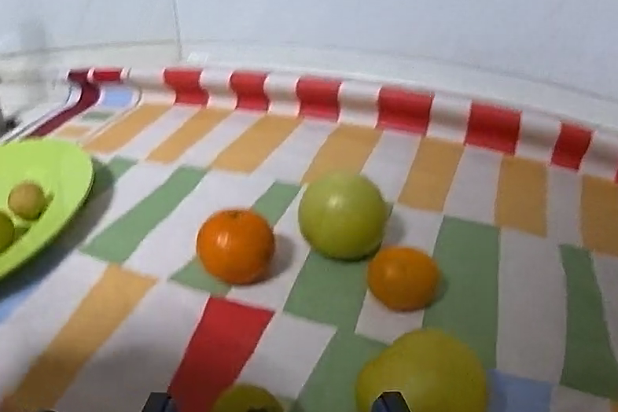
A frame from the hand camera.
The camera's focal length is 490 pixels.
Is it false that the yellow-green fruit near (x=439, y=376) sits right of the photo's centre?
no
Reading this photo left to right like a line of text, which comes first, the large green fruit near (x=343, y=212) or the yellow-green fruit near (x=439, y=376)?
the large green fruit
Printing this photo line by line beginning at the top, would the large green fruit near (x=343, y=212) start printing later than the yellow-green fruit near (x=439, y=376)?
no
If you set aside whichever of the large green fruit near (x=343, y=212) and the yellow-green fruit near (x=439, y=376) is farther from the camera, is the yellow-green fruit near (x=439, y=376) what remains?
yes
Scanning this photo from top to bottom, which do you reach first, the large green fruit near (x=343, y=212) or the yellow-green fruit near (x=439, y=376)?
the large green fruit
